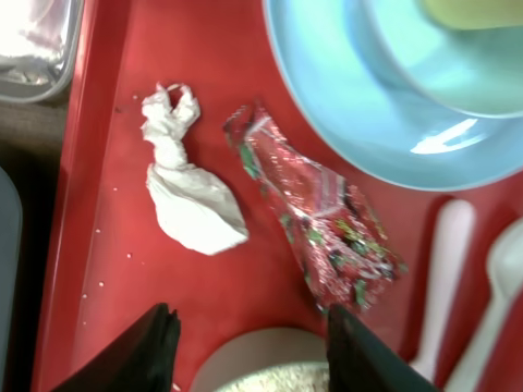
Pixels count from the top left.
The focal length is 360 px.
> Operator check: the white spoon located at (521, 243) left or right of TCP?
Right.
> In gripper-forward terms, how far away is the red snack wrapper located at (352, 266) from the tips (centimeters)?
9.2 centimeters.
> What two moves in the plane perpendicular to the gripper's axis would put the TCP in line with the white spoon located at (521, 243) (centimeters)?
16.2 centimeters right, then 4.5 centimeters down.
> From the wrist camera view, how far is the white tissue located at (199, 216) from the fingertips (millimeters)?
68 millimeters.
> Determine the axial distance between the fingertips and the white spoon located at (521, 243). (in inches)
4.2 inches.
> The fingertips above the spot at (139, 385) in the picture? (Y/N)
Y.
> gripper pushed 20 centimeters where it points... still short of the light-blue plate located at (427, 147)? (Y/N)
N.
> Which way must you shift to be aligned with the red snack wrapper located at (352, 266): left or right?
Right.
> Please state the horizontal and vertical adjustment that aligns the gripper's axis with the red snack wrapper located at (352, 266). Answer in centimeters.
5.8 centimeters right, then 5.1 centimeters down.
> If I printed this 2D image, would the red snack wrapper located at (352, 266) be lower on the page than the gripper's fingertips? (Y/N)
N.
